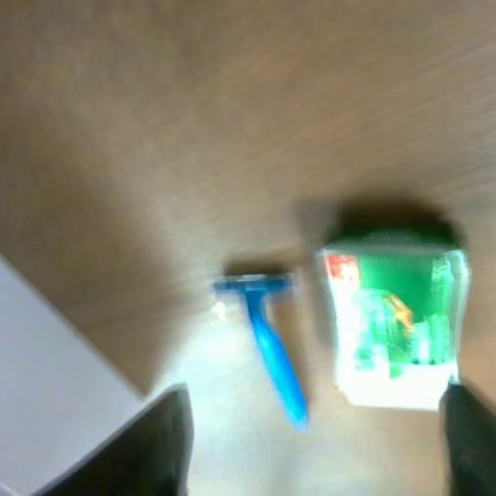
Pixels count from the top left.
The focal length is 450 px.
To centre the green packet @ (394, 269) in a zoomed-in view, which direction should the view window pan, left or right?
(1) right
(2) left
1
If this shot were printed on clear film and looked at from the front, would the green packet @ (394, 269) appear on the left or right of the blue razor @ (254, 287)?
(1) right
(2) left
1
